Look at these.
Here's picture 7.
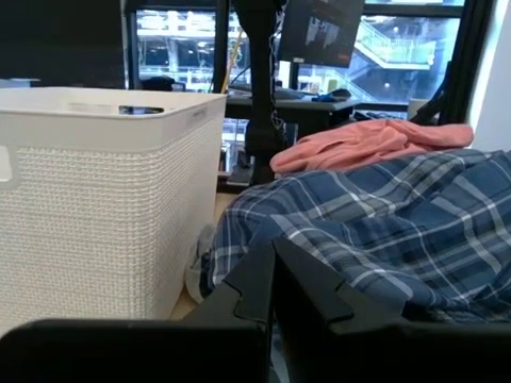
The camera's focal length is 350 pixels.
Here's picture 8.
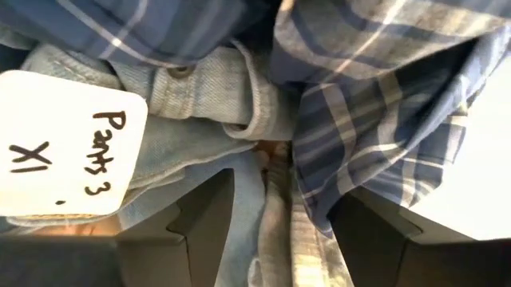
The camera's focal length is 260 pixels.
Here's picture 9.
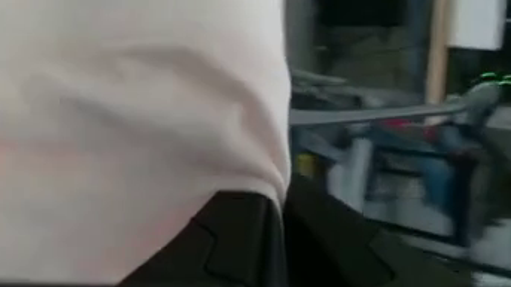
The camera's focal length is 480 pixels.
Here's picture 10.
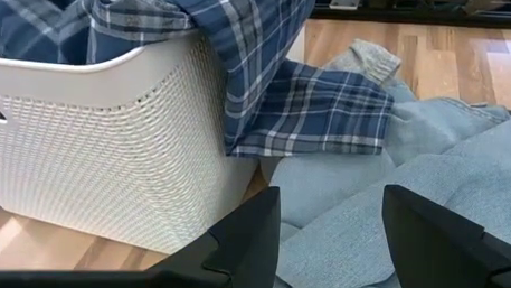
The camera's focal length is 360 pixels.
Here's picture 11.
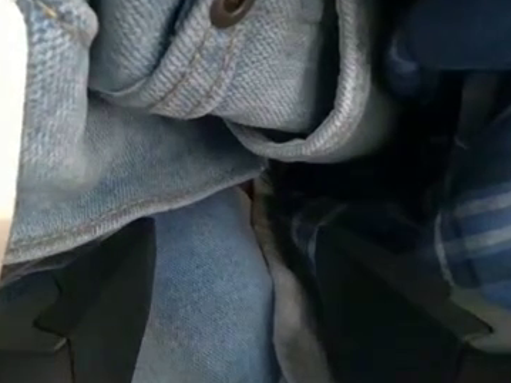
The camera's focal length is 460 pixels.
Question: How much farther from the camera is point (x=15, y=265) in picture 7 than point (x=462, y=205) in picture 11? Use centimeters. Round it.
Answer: 18 cm

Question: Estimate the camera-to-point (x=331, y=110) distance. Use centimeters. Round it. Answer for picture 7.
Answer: 121 cm

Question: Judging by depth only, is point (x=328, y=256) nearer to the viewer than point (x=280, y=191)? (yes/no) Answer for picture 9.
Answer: Yes

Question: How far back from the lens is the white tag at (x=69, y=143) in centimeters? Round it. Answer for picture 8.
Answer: 8 cm

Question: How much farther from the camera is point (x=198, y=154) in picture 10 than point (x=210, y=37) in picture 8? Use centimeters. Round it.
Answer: 21 cm

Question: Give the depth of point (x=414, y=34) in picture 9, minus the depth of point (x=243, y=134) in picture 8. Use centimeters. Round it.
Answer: 259 cm

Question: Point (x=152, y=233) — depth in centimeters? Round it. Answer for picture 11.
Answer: 10 cm

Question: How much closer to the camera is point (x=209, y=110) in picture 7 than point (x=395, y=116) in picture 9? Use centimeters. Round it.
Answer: 59 cm

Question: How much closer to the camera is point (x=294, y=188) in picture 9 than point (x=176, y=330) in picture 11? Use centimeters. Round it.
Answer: 4 cm

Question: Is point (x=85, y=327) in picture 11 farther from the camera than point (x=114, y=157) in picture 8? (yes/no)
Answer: No

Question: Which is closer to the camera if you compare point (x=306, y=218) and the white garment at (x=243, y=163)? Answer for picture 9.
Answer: Point (x=306, y=218)

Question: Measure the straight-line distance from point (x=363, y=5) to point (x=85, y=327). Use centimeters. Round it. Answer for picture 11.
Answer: 7 cm

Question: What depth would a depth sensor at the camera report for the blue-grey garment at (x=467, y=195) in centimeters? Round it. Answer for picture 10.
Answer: 23 cm

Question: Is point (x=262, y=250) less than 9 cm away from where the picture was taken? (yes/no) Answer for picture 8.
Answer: No

